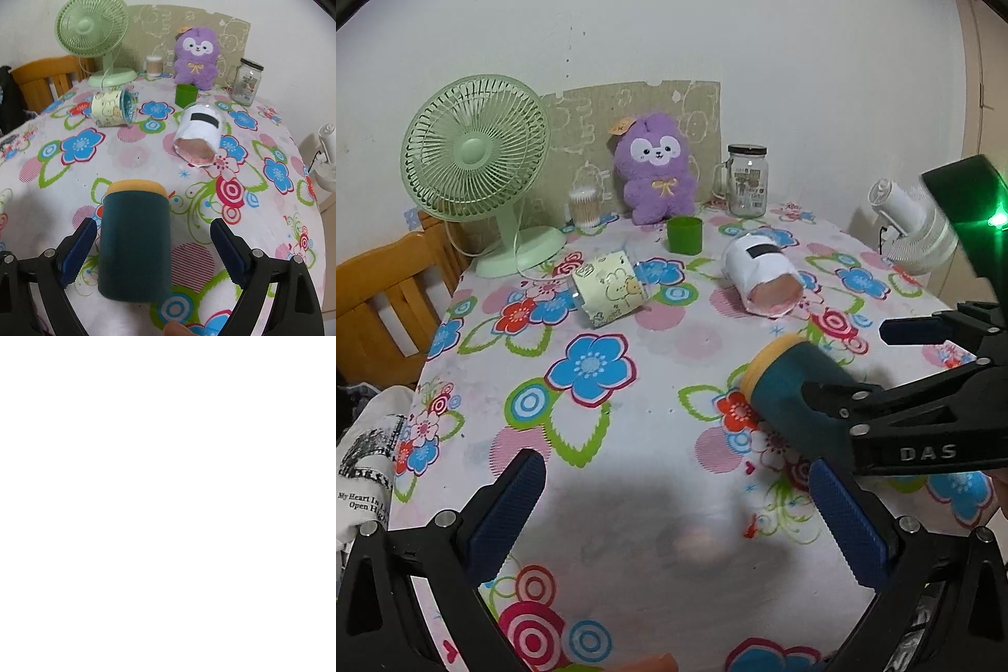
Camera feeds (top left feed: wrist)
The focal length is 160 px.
Operator: In terms of distance to the camera, which is greater: the spot at (257, 92) or the floral tablecloth at (82, 165)?
Robot: the spot at (257, 92)
Operator: What distance separates the spot at (62, 229) from the camera (millimeters)?
Robot: 154 millimetres
Operator: Given 96 millimetres, is the spot at (85, 160) nearer the camera than that?
Robot: no
Operator: I need to know which of the spot at (189, 148) and the spot at (249, 260) is farther from the camera.
Robot: the spot at (189, 148)
Operator: If you measured straight from the floral tablecloth at (82, 165) to the spot at (257, 92) with a ruler, what would you get (millimeters)?
Robot: 630 millimetres
Operator: What distance separates the spot at (247, 219) from the camera (millimeters)?
Robot: 191 millimetres
